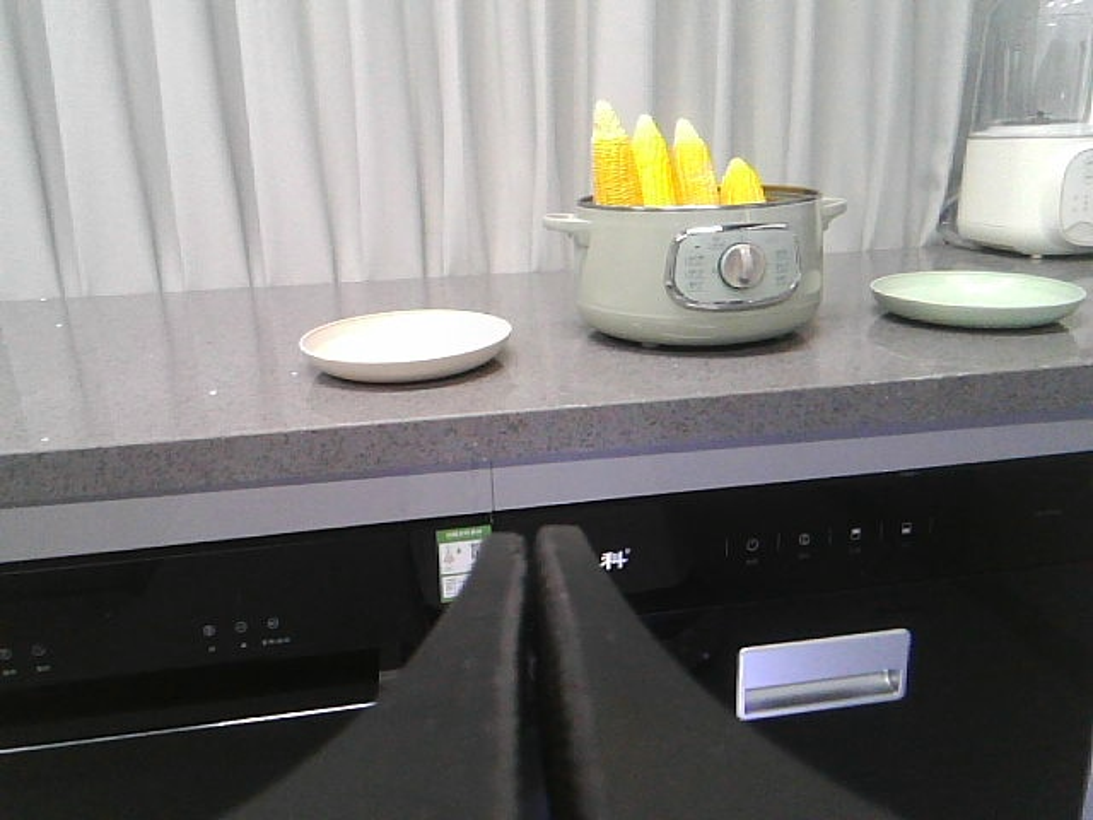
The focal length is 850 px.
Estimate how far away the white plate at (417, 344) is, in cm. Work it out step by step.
Real size ≈ 18.3 cm
Edges: (305, 354), (508, 337)
Size in the image = √((508 - 305)² + (354 - 337)²) = 204 px
Distance = focal length × real size / size in the image = 850 × 18.3 / 204 = 76.2 cm
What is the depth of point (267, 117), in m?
1.153
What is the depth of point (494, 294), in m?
1.101
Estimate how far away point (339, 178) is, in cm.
120.8
